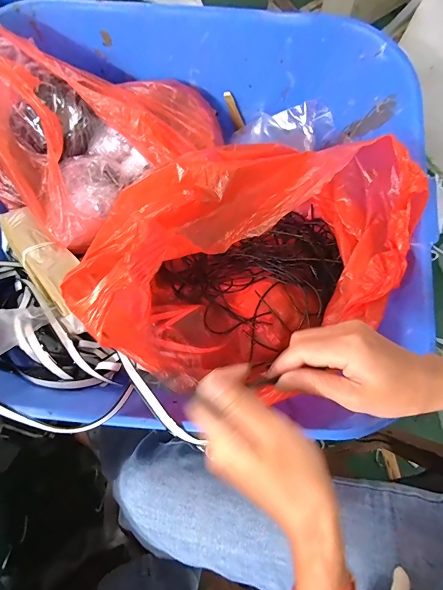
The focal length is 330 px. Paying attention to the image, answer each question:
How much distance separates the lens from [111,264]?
12.99 inches

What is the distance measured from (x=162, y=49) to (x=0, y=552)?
1188mm

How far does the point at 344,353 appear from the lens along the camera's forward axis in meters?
0.23

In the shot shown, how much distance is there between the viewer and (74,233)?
1.316 ft

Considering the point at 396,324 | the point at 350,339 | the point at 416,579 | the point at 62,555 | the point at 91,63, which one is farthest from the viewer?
the point at 62,555

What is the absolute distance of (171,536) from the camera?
0.32m

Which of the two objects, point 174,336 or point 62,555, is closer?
point 174,336

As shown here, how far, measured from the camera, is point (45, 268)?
38.3cm

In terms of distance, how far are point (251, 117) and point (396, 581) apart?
596 millimetres

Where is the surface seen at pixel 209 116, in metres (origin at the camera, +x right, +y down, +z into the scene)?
(-0.018, -0.263, 0.481)

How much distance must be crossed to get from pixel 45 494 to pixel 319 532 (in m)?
0.95

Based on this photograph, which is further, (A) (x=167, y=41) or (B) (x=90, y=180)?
(A) (x=167, y=41)

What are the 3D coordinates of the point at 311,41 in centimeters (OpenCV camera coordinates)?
(12.2, -34.3, 44.3)

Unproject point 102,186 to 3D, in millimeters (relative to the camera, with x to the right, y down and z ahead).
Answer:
(-152, -138, 418)

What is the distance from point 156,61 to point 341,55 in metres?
0.26

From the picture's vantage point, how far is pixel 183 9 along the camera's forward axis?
0.43 meters

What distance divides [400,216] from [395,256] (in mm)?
44

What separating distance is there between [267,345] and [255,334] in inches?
0.89

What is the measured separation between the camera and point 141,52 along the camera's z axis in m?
0.47

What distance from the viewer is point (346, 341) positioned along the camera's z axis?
0.752 feet

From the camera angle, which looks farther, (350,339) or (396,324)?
(396,324)

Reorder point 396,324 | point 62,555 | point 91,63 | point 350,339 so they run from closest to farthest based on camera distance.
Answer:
point 350,339
point 396,324
point 91,63
point 62,555

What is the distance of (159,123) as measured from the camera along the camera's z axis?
43.4 centimetres
